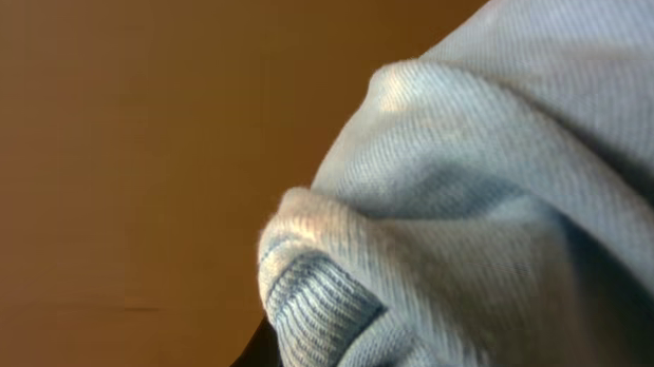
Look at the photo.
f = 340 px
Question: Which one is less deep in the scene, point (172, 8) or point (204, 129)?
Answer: Point (172, 8)

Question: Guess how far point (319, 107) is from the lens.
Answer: Roughly 24 cm

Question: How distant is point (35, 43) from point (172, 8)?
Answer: Roughly 8 cm

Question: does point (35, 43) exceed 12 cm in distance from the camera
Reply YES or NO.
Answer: YES

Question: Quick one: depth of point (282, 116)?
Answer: Roughly 24 cm

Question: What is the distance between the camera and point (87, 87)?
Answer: Roughly 20 cm

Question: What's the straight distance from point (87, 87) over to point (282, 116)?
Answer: Roughly 12 cm

